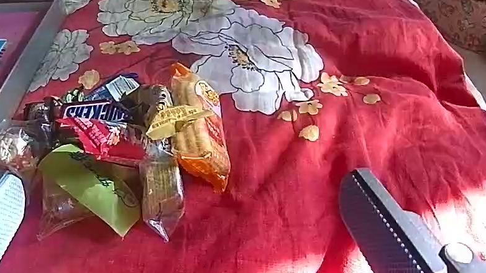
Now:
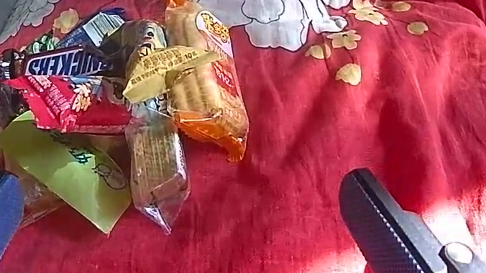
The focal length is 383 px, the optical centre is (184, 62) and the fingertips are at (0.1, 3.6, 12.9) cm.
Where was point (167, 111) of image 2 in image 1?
[171, 152]
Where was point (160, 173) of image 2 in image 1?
[165, 193]
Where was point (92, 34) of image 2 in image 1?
[113, 92]
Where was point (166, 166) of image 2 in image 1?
[169, 189]
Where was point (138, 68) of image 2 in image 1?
[157, 117]
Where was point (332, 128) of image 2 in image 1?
[293, 171]
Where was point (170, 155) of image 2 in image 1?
[173, 182]
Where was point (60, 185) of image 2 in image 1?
[89, 201]
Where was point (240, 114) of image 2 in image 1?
[224, 158]
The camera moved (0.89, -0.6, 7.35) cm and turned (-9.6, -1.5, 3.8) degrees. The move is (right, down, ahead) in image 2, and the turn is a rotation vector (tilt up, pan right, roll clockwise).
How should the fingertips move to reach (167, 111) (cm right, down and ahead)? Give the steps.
In image 1: (171, 152)
Lens distortion: small
Without the rotation = (171, 152) rotated by (9.6, 1.5, -3.8) degrees = (185, 87)
Parallax in y = 87 - 111 = -24 px
Pixels from centre = 87 - 62 = 25 px
Depth = (focal length * move down - pixels from centre * move ahead) / parallax = (383 * (-0.6) - 25 * 7.35) / (-24) = (-229.8 - 183.75) / (-24) = -413.55 / (-24) = 17.2 cm
Right of the camera = (x - centre x) * depth / focal length = (167 - 184) * 17.2 / 383 = -0.8 cm
Down from the camera = (y - centre y) * depth / focal length = (111 - 62) * 17.2 / 383 = 2.2 cm
Offset = (right, down, depth) - fingertips = (-0.8, 2.2, 17.2) - (0.1, 3.6, 12.9) = (-0.9, -1.4, 4.3) cm
If I closed now, would that point be between the fingertips? no
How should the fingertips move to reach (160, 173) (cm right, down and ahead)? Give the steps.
In image 1: (165, 193)
Lens distortion: too large to triangulate
Estimated depth ≈ 16.6 cm
Right of the camera ≈ -1.1 cm
Down from the camera ≈ 5.0 cm
Offset = (right, down, depth) - fingertips = (-1.1, 5.0, 16.6) - (0.1, 3.6, 12.9) = (-1.2, 1.4, 3.7) cm
If I closed now, would that point be between the fingertips? no
